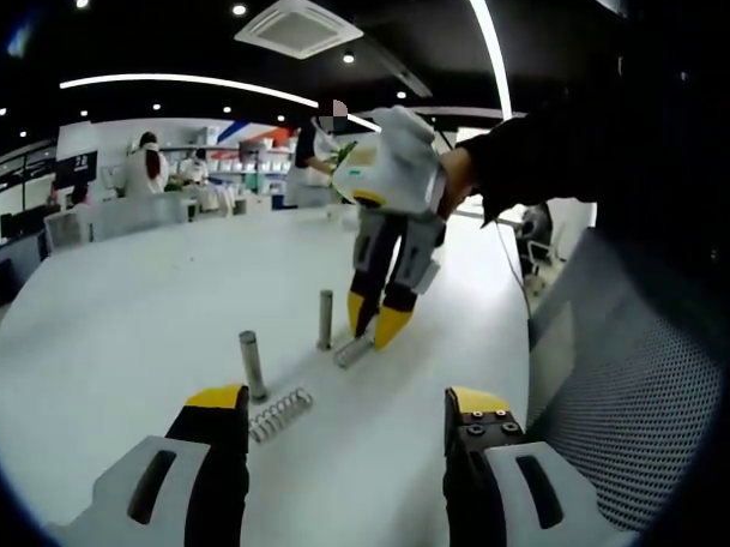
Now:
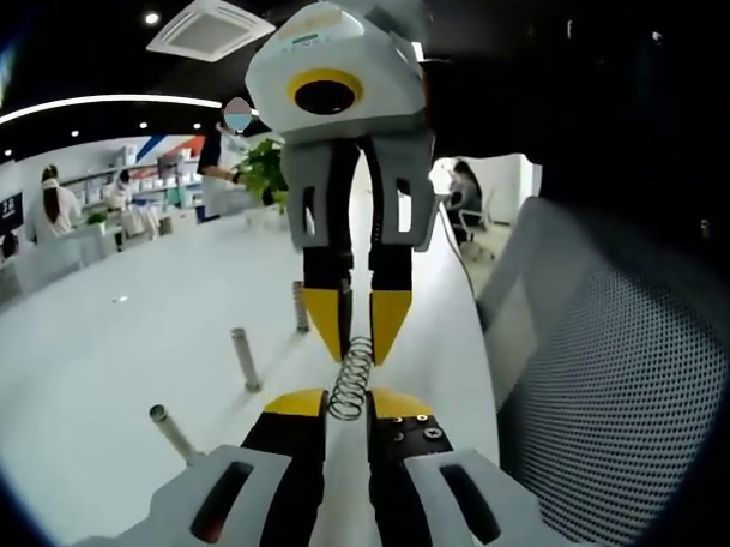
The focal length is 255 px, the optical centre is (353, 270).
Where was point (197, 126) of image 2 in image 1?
[280, 118]
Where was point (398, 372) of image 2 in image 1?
[451, 363]
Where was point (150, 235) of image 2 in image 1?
[224, 213]
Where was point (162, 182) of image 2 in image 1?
[241, 167]
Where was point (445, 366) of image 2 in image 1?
[491, 367]
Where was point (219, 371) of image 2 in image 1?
[293, 334]
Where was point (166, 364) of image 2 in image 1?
[240, 319]
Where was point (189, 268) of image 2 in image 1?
[268, 247]
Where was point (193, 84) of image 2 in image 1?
[280, 78]
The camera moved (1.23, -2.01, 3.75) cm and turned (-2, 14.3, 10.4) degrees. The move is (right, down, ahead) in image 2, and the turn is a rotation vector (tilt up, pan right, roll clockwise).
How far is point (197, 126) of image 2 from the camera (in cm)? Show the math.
Match in image 1: (280, 118)
Lens distortion: too large to triangulate
Depth by eye ~ 368.4 cm
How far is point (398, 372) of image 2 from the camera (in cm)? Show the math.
Match in image 1: (451, 363)
Lens distortion: too large to triangulate
Depth by eye ~ 20.9 cm
